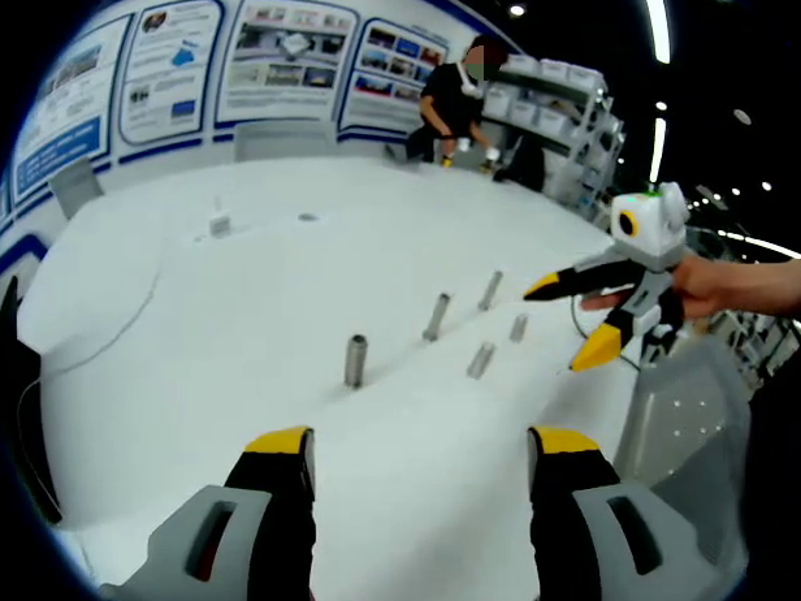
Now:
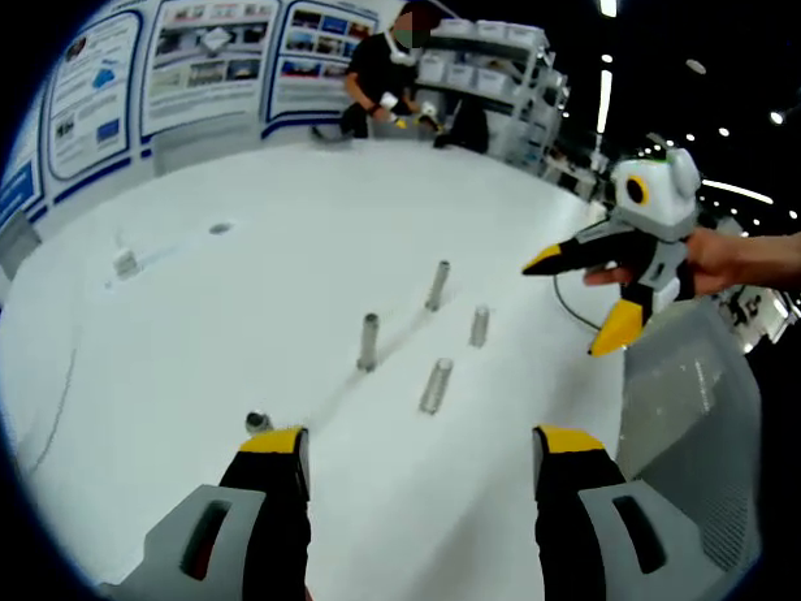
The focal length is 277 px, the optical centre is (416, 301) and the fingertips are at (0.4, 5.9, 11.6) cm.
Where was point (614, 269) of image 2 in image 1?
[607, 296]
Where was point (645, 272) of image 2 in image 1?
[629, 299]
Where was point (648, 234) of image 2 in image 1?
[638, 264]
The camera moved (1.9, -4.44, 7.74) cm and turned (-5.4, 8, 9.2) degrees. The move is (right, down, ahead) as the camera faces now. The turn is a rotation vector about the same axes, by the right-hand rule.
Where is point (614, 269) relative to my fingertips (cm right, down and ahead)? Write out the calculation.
In image 1: (607, 296)
Lens distortion: too large to triangulate
Depth: about 22.6 cm
Right of the camera: about 20.0 cm
Down from the camera: about -3.2 cm
From the fingertips = (right, down, depth) - fingertips = (20.0, -3.2, 22.6) - (0.4, 5.9, 11.6) = (19.6, -9.1, 11.0) cm
Between the fingers? no
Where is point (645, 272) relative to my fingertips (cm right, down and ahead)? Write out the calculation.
In image 1: (629, 299)
Lens distortion: too large to triangulate
Depth: about 16.2 cm
Right of the camera: about 18.1 cm
Down from the camera: about -2.3 cm
From the fingertips = (right, down, depth) - fingertips = (18.1, -2.3, 16.2) - (0.4, 5.9, 11.6) = (17.7, -8.2, 4.6) cm
Between the fingers? no
